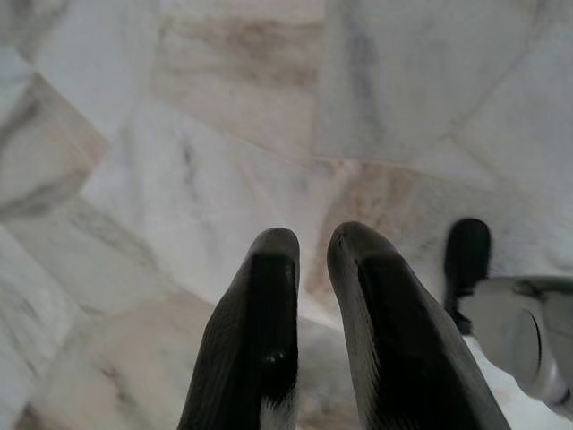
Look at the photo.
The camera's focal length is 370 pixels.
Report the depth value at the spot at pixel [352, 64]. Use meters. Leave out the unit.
0.647

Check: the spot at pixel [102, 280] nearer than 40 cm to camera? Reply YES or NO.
NO

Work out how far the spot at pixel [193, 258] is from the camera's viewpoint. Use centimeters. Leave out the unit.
73.4

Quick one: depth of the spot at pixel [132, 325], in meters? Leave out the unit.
0.811

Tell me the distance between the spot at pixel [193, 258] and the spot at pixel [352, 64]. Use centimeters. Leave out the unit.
47.6

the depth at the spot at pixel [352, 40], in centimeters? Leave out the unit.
64.4

